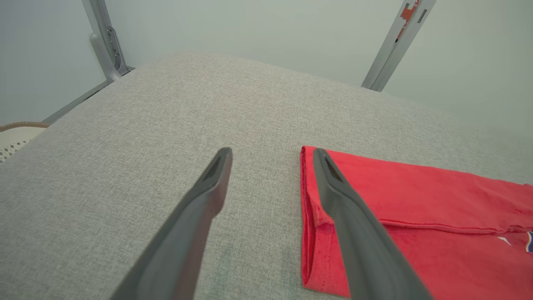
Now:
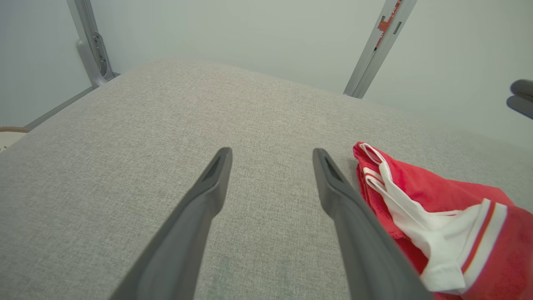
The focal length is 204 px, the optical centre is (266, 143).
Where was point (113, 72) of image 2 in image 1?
[127, 66]
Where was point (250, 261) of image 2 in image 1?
[277, 271]
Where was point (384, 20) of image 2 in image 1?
[408, 7]
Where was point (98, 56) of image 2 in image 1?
[112, 49]
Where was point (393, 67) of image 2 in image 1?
[416, 58]
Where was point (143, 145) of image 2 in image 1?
[161, 144]
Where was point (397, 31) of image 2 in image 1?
[421, 19]
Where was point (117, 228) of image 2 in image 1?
[137, 234]
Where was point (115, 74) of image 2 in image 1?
[130, 68]
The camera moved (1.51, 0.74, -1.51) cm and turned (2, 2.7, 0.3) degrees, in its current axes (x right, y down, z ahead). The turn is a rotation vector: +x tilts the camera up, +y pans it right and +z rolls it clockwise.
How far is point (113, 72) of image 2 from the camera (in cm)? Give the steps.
Match in image 1: (127, 66)
Lens distortion: small
Without the rotation = (127, 66) rotated by (-2, -2.7, -0.3) degrees = (114, 72)
Parallax in x = 114 - 113 = 1 px, too small to triangulate
Depth by eye: about 86.7 cm
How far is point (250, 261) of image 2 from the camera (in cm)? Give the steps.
Match in image 1: (277, 271)
Lens distortion: small
Without the rotation = (277, 271) rotated by (-2, -2.7, -0.3) degrees = (268, 281)
Parallax in y = 281 - 261 = 20 px
Pixels from centre = 281 - 143 = 138 px
Depth = (focal length * move down - pixels from centre * move ahead) / parallax = (204 * 0.74 - 138 * (-1.51)) / 20 = (150.96 - (-208.38)) / 20 = 359.34 / 20 = 18.0 cm
